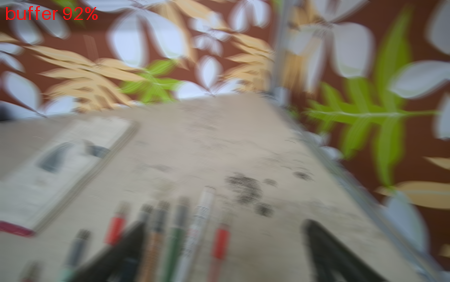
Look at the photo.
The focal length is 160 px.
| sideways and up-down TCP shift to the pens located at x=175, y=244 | 5.8cm left, 10.4cm down. |
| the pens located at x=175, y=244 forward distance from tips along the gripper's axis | 5.7cm. |
